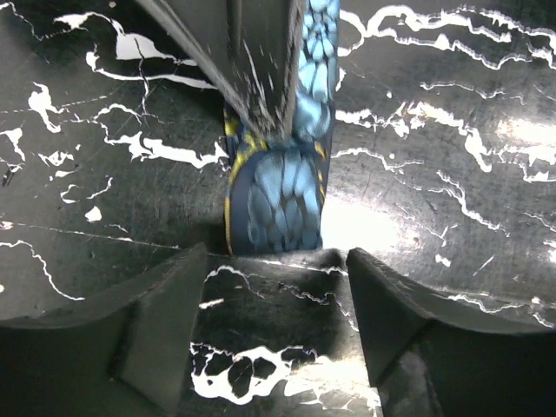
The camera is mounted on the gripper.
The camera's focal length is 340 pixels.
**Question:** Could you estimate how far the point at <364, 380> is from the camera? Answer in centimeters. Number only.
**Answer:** 15.8

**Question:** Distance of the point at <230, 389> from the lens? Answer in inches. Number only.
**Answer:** 5.9

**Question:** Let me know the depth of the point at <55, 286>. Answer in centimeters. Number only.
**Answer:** 14.5

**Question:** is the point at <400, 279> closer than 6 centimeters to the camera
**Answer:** no

